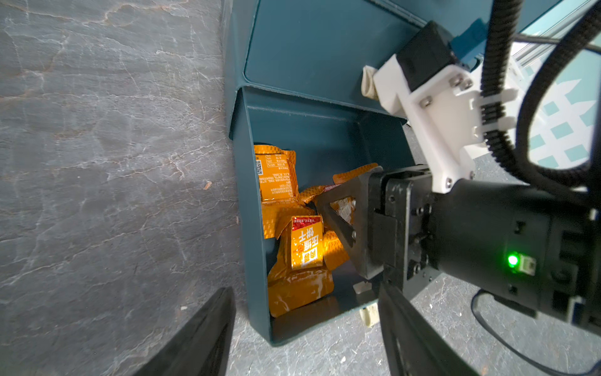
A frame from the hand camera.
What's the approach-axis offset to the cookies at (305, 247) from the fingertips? 3.0 in
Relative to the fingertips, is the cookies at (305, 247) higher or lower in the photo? higher
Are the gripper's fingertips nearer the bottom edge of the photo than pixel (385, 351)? no
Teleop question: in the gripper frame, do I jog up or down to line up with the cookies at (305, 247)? down
